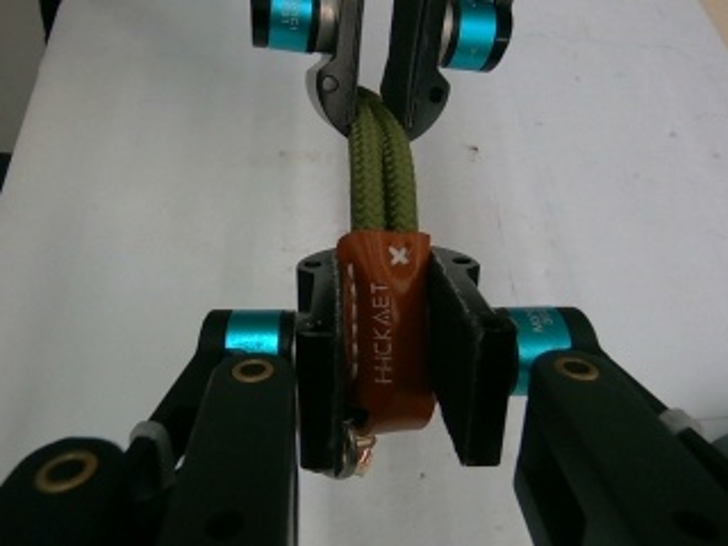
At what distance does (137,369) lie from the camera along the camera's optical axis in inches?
8.25

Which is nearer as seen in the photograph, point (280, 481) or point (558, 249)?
point (280, 481)

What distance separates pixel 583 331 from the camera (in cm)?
8.0

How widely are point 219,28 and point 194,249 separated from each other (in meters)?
0.17

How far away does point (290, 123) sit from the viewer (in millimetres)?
292

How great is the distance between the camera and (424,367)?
0.09 metres

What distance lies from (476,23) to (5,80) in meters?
1.33

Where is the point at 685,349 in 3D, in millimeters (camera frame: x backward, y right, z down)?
(-278, 174, 41)

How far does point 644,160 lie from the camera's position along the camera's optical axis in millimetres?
343

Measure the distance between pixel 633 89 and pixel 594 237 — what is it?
0.15 meters

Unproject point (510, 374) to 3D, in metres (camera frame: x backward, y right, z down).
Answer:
(-0.076, 0.022, 0.015)

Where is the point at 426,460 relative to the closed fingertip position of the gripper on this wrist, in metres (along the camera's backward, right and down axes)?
(-0.106, 0.026, 0.076)

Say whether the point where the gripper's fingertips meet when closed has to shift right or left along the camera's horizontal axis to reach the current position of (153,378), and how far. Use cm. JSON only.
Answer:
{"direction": "left", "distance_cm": 9.3}

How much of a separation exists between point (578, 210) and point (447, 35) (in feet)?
0.74

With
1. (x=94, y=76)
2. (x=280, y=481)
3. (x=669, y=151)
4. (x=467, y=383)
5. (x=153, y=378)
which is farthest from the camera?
(x=669, y=151)

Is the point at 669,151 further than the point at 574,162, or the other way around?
the point at 669,151

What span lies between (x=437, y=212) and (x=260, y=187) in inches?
3.96

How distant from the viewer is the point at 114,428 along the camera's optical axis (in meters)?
0.20

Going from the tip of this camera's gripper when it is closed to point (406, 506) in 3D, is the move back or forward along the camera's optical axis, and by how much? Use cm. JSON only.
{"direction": "forward", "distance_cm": 9.6}

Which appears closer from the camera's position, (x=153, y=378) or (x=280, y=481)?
(x=280, y=481)

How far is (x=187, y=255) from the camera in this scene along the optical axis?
9.41 inches

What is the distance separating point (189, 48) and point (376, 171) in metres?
0.25

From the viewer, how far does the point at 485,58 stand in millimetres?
116

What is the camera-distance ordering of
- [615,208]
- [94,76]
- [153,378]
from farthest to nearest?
[615,208], [94,76], [153,378]

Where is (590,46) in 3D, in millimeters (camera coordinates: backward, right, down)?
(-392, 175, -176)

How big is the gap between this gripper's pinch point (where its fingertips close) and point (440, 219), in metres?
0.18

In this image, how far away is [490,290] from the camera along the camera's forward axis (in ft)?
0.88
